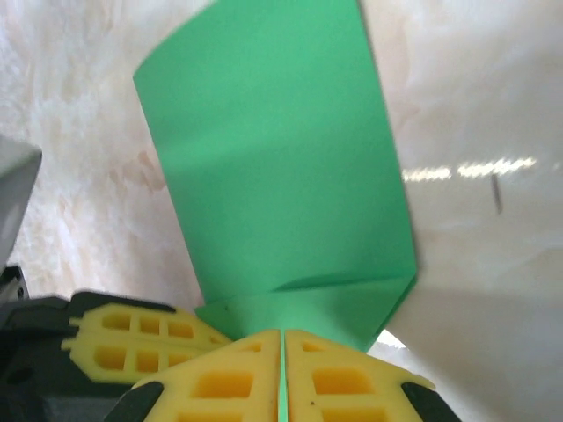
(1) Robot, how far up or down in your own frame do you need to shift to line up with the green paper @ (260, 96), in centimetres? Roughly is fine. Positive means down.
Solution: -6
(2) How much reach is still needed along the approach axis to get level with the green paper @ (260, 96), in centimetres? Roughly is fine.
Solution: 5
